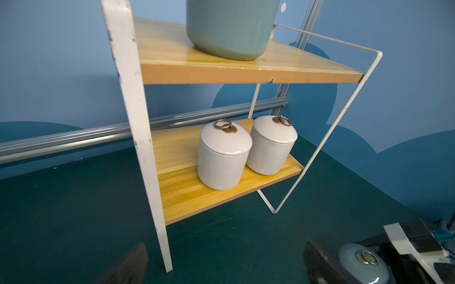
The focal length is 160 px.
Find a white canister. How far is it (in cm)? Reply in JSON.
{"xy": [225, 141], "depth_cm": 20.2}
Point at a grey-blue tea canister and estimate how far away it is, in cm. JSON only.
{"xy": [229, 27], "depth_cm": 11.1}
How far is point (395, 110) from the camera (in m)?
0.535
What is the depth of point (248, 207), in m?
0.408
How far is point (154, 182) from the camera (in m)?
0.144
